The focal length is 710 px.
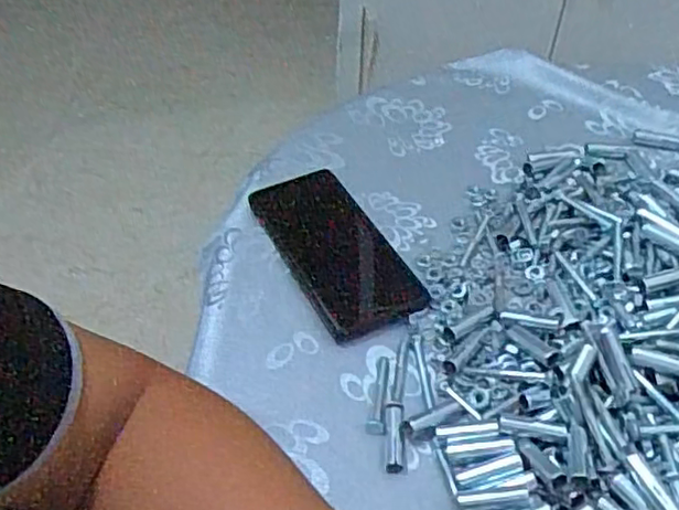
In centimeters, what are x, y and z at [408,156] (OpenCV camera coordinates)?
(6.1, -8.7, 63.1)

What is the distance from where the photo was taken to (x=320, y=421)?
0.445 m

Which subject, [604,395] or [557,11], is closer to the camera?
[604,395]

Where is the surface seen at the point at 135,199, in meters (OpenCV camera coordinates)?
(-0.490, -0.133, 1.704)

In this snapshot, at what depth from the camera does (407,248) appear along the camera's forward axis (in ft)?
1.791

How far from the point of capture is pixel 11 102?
6.144 feet

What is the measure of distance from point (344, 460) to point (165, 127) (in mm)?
1509

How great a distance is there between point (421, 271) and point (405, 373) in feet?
0.292

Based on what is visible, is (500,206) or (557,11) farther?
(557,11)

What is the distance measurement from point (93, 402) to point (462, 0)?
122.1 centimetres

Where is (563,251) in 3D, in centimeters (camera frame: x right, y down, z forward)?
(16.6, -0.3, 52.8)

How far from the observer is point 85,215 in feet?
5.594

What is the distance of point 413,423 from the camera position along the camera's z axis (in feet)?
1.418

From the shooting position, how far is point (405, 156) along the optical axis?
62.8cm

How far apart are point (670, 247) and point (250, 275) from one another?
1.005 ft

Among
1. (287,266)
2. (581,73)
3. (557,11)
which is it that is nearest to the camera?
(287,266)

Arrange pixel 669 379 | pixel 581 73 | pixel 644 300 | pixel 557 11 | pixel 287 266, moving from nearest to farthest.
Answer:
pixel 669 379
pixel 644 300
pixel 287 266
pixel 581 73
pixel 557 11

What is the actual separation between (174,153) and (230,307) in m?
1.333

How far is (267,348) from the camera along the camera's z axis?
0.485m

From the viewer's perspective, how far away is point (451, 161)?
0.622 m

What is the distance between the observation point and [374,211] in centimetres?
56.7

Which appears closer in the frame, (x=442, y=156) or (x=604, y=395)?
(x=604, y=395)

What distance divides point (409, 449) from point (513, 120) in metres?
0.352
